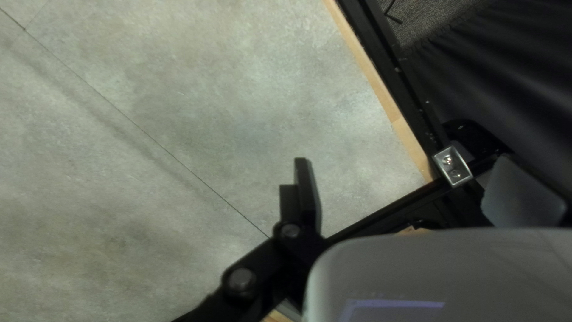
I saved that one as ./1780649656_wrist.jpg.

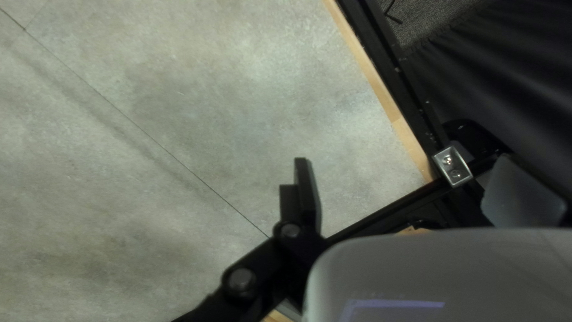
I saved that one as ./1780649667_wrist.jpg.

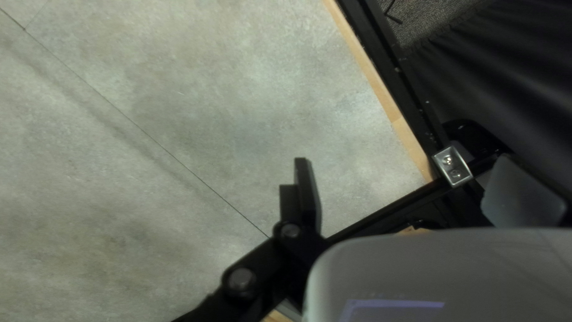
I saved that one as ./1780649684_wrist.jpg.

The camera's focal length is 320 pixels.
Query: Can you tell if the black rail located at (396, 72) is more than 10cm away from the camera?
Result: yes
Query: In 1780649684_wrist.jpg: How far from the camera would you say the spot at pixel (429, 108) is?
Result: 26.0cm
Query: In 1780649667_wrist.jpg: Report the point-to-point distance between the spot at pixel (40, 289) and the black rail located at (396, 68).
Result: 43.5cm
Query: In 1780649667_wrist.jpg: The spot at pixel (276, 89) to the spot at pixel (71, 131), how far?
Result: 16.5cm
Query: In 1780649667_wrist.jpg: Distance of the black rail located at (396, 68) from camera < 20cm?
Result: no
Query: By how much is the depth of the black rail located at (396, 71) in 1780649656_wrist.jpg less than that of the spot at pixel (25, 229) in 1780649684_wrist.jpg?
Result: 6.6cm
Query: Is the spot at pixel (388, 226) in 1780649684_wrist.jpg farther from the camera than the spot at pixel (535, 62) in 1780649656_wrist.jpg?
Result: no
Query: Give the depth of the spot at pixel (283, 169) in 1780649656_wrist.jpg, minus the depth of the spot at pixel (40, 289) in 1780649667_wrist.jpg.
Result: -7.7cm
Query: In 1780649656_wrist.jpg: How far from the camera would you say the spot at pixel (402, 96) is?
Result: 25.5cm
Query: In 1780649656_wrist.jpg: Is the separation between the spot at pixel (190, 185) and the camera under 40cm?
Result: yes
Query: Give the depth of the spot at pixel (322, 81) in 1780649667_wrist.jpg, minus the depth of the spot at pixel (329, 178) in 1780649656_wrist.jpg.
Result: -5.2cm
